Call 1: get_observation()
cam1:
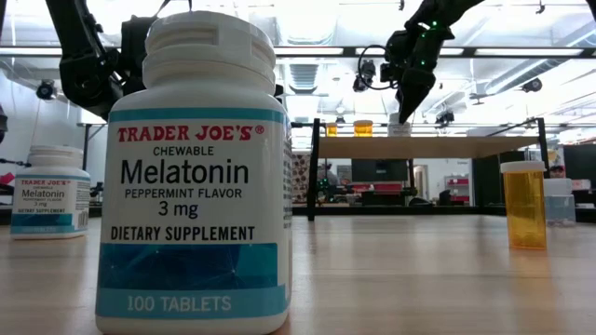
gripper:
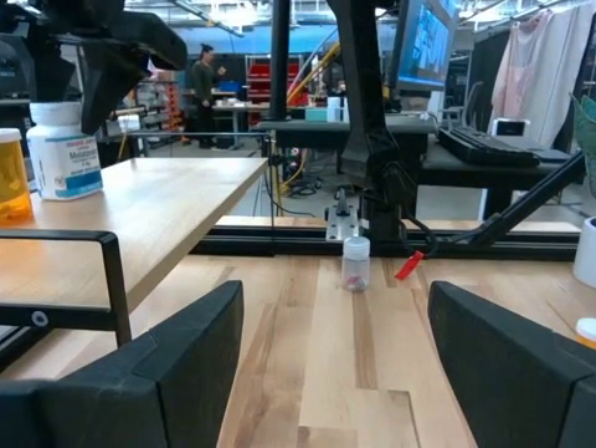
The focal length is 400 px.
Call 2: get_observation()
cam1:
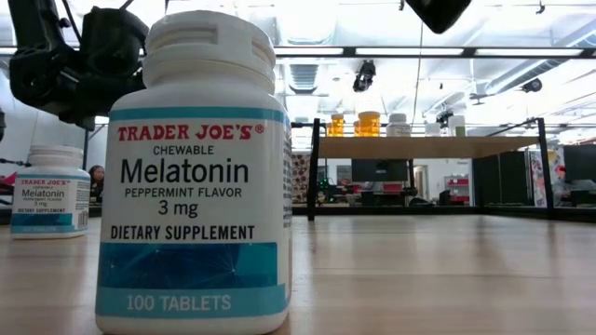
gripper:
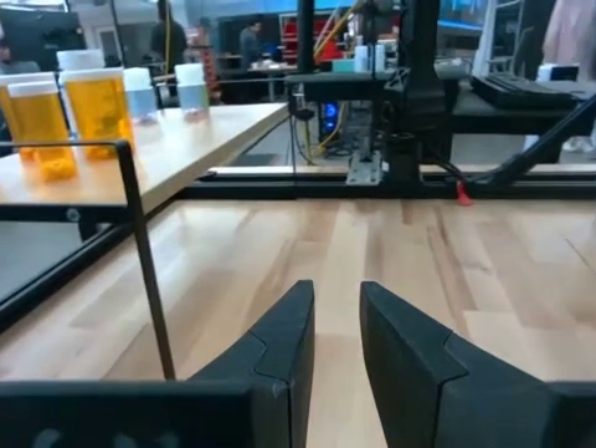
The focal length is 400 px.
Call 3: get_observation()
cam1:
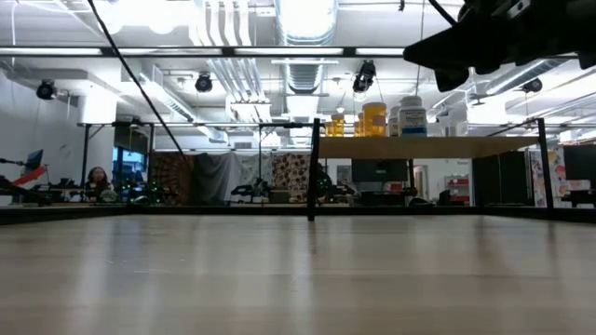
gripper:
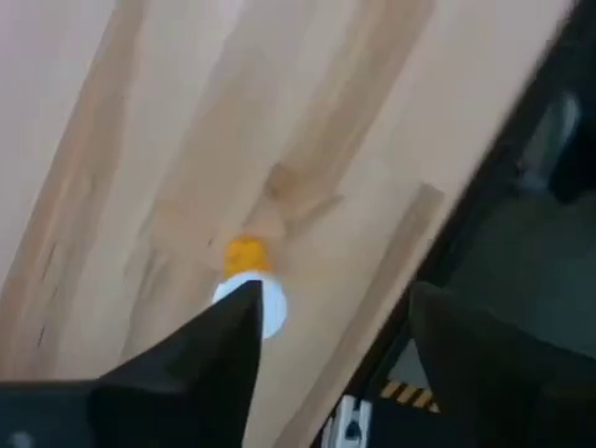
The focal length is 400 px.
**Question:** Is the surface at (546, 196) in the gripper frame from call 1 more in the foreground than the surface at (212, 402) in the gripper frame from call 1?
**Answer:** no

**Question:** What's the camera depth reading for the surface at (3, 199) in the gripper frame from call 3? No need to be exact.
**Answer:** roughly 19 cm

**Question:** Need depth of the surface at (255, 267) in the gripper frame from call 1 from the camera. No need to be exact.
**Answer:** roughly 56 cm

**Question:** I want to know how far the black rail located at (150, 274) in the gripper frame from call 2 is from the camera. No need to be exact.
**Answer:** roughly 23 cm

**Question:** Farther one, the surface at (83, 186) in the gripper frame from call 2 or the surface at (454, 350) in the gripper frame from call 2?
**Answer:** the surface at (83, 186) in the gripper frame from call 2

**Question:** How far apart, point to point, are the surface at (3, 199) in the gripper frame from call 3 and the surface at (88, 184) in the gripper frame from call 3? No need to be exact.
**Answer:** roughly 4 cm

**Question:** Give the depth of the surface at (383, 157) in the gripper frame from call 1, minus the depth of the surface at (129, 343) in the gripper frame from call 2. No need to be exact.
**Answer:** 20 cm

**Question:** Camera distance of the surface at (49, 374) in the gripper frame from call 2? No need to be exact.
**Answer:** roughly 31 cm

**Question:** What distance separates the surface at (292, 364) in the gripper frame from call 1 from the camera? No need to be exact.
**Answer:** roughly 37 cm

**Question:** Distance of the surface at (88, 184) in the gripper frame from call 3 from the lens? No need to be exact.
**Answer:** roughly 20 cm

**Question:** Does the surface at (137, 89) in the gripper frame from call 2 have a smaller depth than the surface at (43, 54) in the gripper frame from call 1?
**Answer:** no

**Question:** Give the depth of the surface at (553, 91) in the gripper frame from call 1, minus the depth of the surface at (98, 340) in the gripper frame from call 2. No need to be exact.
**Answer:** 323 cm

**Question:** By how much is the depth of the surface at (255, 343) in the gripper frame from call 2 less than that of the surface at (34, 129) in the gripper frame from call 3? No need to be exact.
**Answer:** 12 cm

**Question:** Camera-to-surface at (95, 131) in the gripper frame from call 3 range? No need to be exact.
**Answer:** roughly 19 cm

